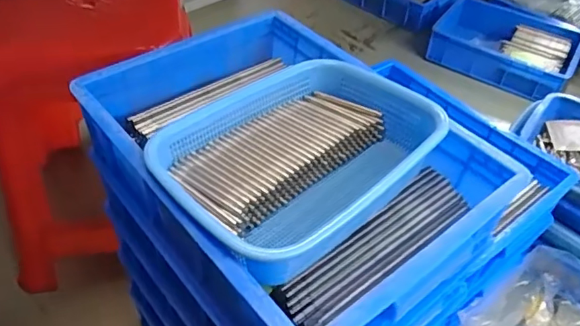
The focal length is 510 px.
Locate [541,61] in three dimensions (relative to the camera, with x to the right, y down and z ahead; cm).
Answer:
(75.7, -30.8, 152.2)

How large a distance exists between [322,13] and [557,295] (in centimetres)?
115.5

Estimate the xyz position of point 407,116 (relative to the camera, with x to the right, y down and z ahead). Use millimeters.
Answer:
(134, -54, 577)

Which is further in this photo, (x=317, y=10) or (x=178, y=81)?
(x=317, y=10)

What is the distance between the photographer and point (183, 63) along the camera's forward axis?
0.631 metres

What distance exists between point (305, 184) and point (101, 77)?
255 millimetres

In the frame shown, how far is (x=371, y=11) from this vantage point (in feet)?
5.457

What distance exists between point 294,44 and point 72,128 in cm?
63.9

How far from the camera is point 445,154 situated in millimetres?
544

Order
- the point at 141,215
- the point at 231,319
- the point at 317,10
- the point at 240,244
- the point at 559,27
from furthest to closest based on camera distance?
the point at 317,10, the point at 559,27, the point at 141,215, the point at 231,319, the point at 240,244

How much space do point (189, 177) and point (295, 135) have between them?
0.137 metres

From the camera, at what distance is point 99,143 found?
0.572 meters

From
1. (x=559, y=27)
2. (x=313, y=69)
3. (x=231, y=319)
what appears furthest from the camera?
(x=559, y=27)

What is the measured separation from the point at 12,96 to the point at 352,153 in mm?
480

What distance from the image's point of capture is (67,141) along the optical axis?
1.109 metres

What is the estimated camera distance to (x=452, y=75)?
1.510 metres

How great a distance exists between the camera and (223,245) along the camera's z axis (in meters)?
0.409

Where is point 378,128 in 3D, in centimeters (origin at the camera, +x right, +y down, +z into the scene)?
(10.3, -4.1, 59.2)

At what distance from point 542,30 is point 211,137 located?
139.0 centimetres

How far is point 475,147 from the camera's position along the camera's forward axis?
0.525m

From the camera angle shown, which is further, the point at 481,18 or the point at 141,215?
the point at 481,18

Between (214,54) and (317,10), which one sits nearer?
(214,54)

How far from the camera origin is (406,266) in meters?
0.419
